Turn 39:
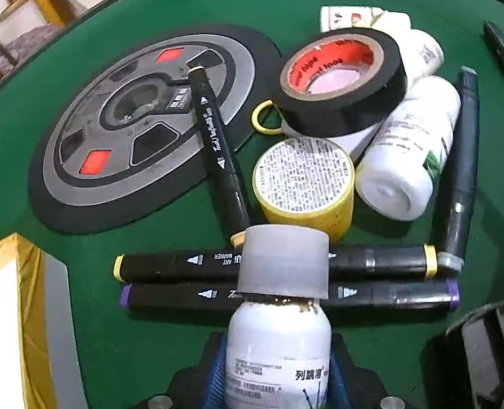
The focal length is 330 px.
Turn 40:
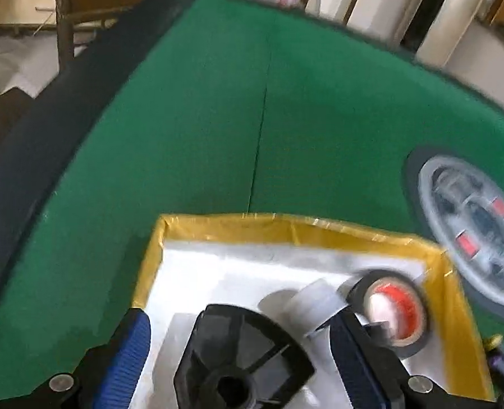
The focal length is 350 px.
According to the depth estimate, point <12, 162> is 19.6 cm from the camera.
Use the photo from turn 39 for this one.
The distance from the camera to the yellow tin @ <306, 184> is 12.0 cm.
